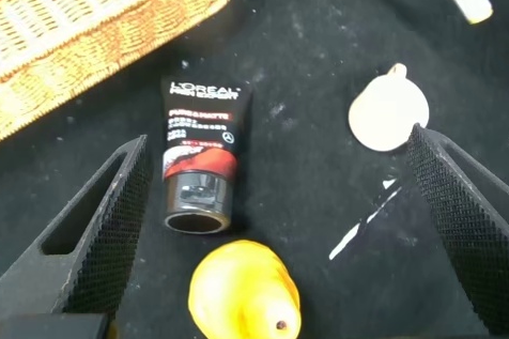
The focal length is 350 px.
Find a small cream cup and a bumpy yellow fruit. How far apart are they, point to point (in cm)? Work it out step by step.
Small cream cup: at (386, 112), depth ≈ 27.7 cm
Bumpy yellow fruit: at (242, 294), depth ≈ 18.9 cm
Offset across the image ≈ 15.8 cm
Depth offset = 27.7 - 18.9 = 8.8 cm
Distance = sqrt(offset across the image^2 + depth offset^2) = sqrt(15.8^2 + 8.8^2) = 18.1 cm
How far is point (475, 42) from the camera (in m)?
0.359
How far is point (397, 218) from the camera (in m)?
0.287
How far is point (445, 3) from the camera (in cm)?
36.9
